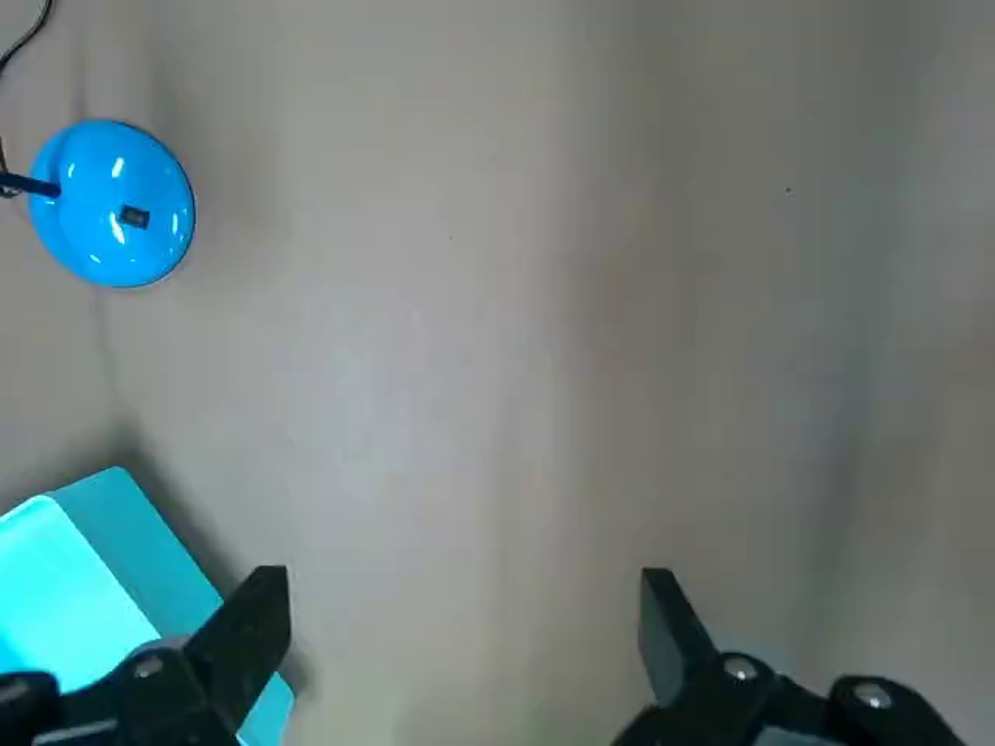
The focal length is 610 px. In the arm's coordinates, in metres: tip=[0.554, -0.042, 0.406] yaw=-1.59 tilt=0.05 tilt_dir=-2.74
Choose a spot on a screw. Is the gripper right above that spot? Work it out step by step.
Screw: pixel (868, 692)
Spot straight below the gripper: (489, 360)
Gap right in the image ≈ 0.063 m
Gap up in the image ≈ 0.015 m, after correcting for the viewing angle (in raw pixels, the point is below the landing spot)
Image right, in the arm's axes = (cos(yaw), sin(yaw)) = (cos(-1.59), sin(-1.59)) = (-0.019, -1.000)
Image up, in the arm's axes = (-sin(yaw), cos(yaw)) = (1.000, -0.019)
Move = gap right × image right + gap up × image up = 0.063 × (-0.019, -1.000) + 0.015 × (1.000, -0.019) = (0.014, -0.063) m
Target = tip + move = (0.554, -0.042) + (0.014, -0.063) = (0.568, -0.105) m
Distance to move = √(0.014² + (-0.063)²) = 0.065 m
Lined up (within 0.02 m)? 0.065 ≥ 0.02, so no
